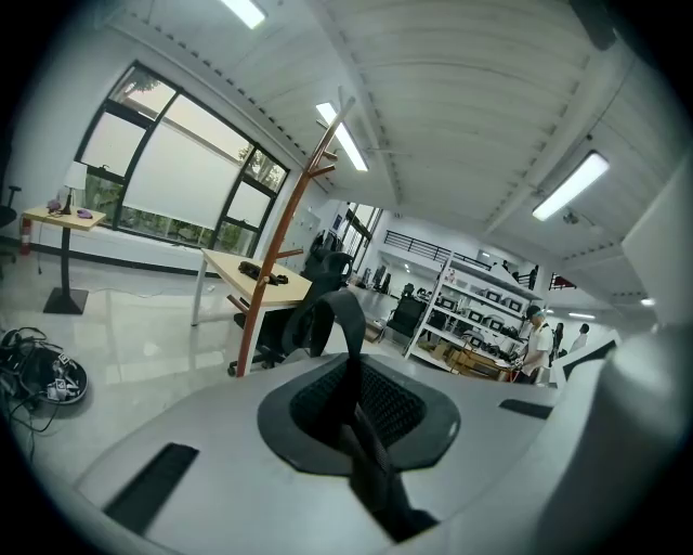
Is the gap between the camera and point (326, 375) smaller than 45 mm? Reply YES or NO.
NO
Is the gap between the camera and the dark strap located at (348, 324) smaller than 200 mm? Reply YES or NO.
YES
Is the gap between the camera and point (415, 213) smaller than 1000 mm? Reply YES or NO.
NO
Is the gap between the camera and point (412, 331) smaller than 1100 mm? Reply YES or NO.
NO
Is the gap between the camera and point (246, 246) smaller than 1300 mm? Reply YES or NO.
NO
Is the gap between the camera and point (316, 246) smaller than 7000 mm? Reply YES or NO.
YES
